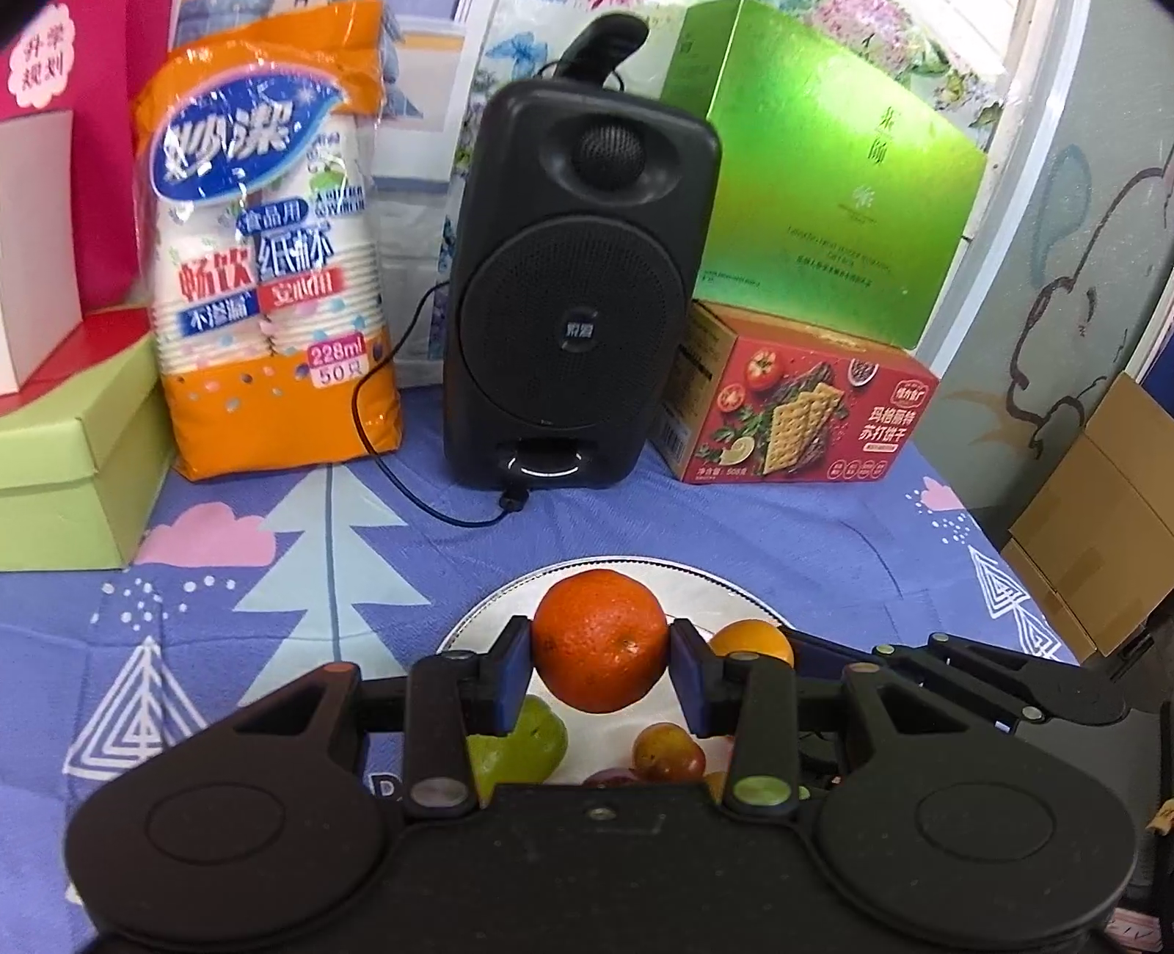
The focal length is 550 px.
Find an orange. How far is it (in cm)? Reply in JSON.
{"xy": [596, 630], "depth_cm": 13.3}
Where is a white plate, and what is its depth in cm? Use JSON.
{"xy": [711, 601], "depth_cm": 26.9}
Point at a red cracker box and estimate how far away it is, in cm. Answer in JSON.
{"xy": [768, 398], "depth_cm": 33.1}
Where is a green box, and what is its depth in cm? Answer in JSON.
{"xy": [845, 187], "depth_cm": 29.7}
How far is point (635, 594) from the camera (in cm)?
14.1
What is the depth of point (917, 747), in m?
0.063
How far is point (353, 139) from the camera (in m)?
0.219
